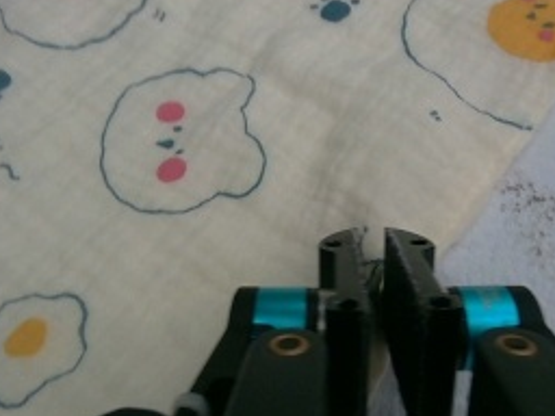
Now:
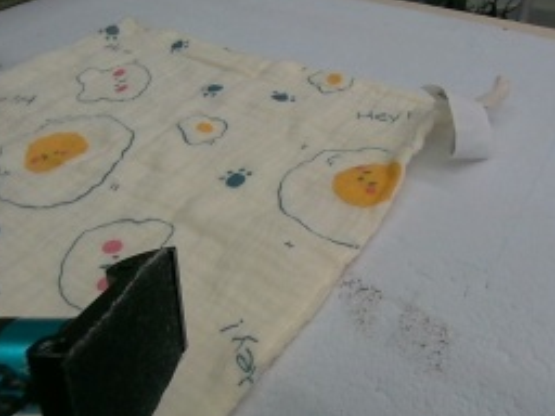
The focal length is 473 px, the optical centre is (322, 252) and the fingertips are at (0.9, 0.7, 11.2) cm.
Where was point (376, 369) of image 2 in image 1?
out of view
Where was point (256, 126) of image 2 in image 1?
out of view
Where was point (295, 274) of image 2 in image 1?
[446, 163]
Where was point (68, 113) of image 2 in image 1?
out of view
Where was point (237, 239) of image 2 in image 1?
[353, 102]
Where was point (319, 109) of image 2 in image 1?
out of view
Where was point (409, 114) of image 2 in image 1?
out of view
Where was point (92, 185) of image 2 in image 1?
[129, 11]
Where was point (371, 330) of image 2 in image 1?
[554, 267]
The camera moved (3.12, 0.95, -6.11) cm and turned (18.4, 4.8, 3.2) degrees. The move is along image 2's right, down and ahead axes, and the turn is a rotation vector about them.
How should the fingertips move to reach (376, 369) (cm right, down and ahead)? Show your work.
Match in image 1: out of view, so can't triangulate
Estimated depth ≈ 16.4 cm
Right of the camera = (x − centre x) × depth ÷ focal length = (376 − 322) × 16.4 ÷ 473 = 1.9 cm
Down from the camera = (y − centre y) × depth ÷ focal length = (369 − 252) × 16.4 ÷ 473 = 4.1 cm
Offset = (right, down, depth) − fingertips = (1.9, 4.1, 16.4) − (0.9, 0.7, 11.2) = (1.0, 3.4, 5.2) cm
Would the fingertips close on that exact spot? no
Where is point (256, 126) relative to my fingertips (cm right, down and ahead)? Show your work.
Match in image 1: out of view, so can't triangulate
Estimated depth ≈ 27.5 cm
Right of the camera = (x − centre x) × depth ÷ focal length = (256 − 322) × 27.5 ÷ 473 = -3.8 cm
Down from the camera = (y − centre y) × depth ÷ focal length = (126 − 252) × 27.5 ÷ 473 = -7.3 cm
Offset = (right, down, depth) − fingertips = (-3.8, -7.3, 27.5) − (0.9, 0.7, 11.2) = (-4.7, -8.0, 16.3) cm
Would the fingertips close on that exact spot? no
